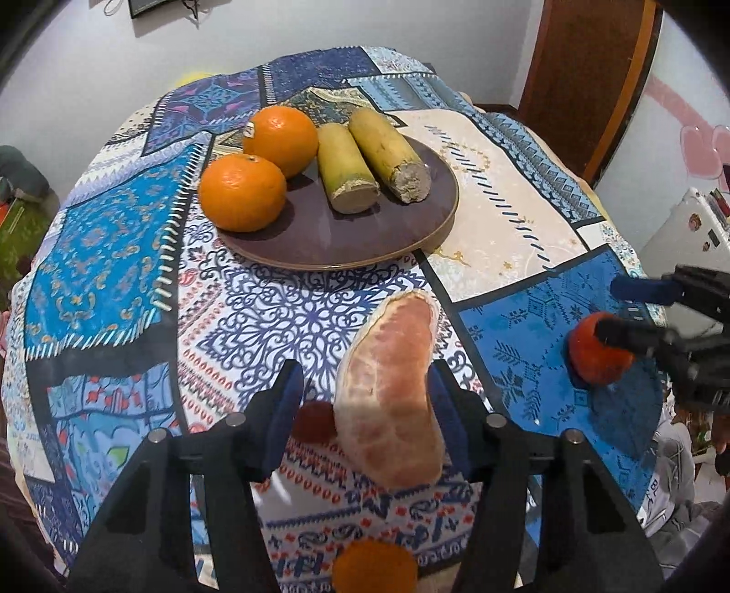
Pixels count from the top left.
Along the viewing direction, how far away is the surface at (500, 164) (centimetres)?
approx. 25.1 centimetres

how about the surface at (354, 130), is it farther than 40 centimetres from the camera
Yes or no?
no

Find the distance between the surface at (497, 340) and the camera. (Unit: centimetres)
approx. 15.3 centimetres

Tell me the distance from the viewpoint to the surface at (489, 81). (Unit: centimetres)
approx. 138.8 centimetres

